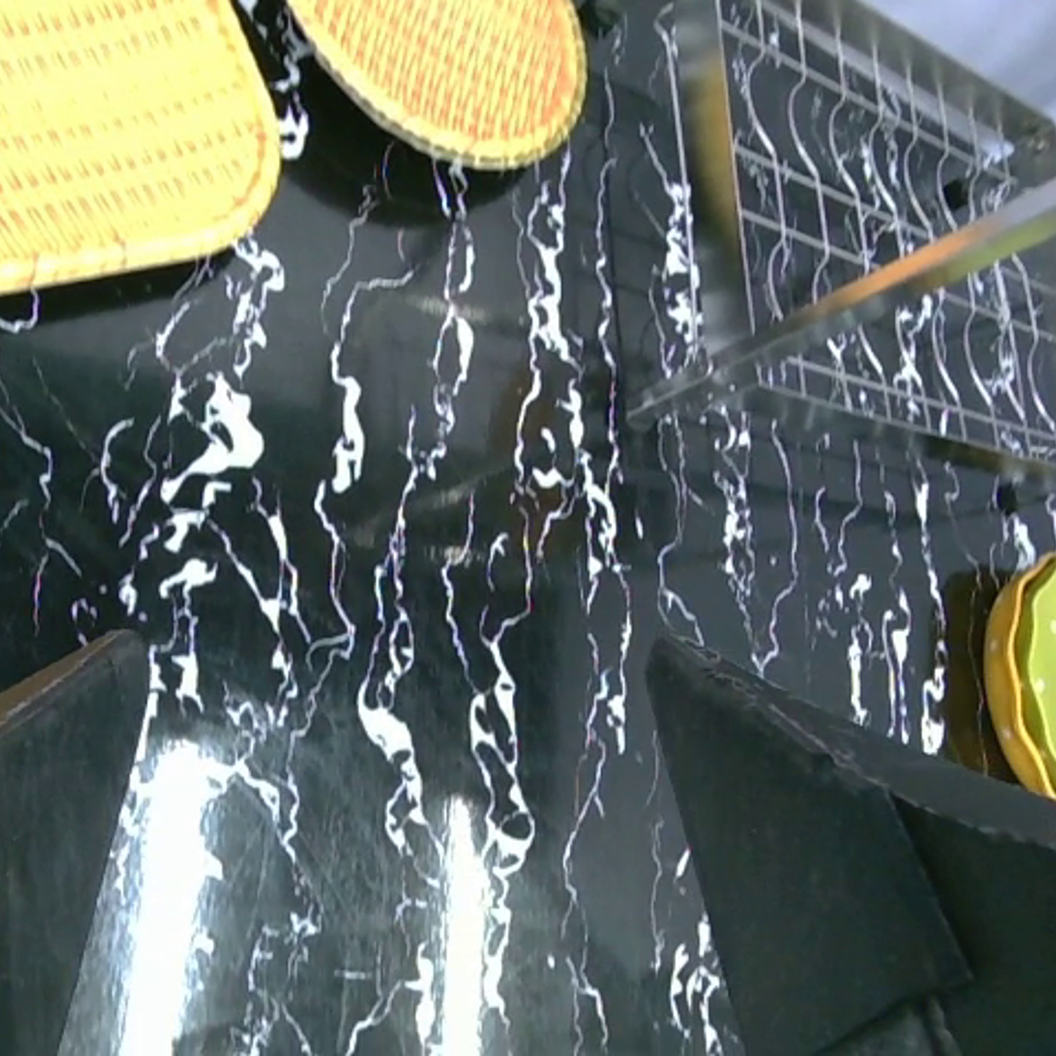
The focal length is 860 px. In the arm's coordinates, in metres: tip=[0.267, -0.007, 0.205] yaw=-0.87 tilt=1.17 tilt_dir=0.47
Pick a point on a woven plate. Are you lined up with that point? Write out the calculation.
Woven plate: at (478, 82)
Where the gripper would land if lowered straight down: (156, 701)
Error right in the picture: about 0.127 m
Error up in the picture: about 0.309 m
Picture right, in the arm's axes = (cos(yaw), sin(yaw)) = (cos(-0.87), sin(-0.87)) = (0.645, -0.764)
Picture up, in the arm's axes = (-sin(yaw), cos(yaw)) = (0.764, 0.645)
Move = error right * picture right + error up * picture up = 0.127 * (0.645, -0.764) + 0.309 * (0.764, 0.645) = (0.318, 0.102) m
New position = tip + move = (0.267, -0.007) + (0.318, 0.102) = (0.585, 0.095) m
Distance to move = sqrt(0.318^2 + 0.102^2) = 0.334 m
Lined up (within 0.02 m)? 0.334 >= 0.02, so no
